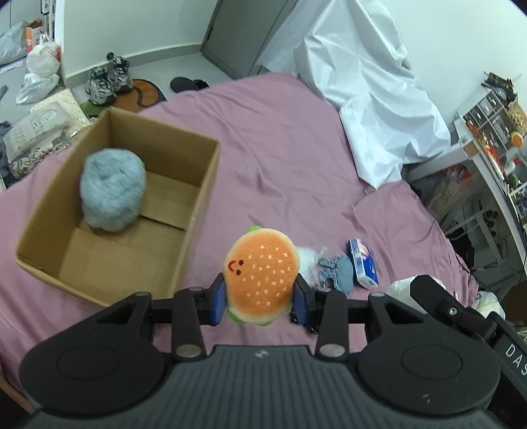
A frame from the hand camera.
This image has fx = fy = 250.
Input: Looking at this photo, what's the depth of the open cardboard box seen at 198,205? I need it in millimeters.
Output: 214 millimeters or so.
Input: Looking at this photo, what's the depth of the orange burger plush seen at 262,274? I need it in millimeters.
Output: 128 millimeters or so.
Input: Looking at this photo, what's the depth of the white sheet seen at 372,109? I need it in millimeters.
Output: 609 millimeters or so.
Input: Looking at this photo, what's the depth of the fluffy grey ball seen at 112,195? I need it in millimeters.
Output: 213 millimeters or so.
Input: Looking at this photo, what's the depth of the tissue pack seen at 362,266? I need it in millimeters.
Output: 329 millimeters or so.
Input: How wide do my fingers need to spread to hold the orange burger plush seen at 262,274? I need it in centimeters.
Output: Probably around 3.9 centimeters.
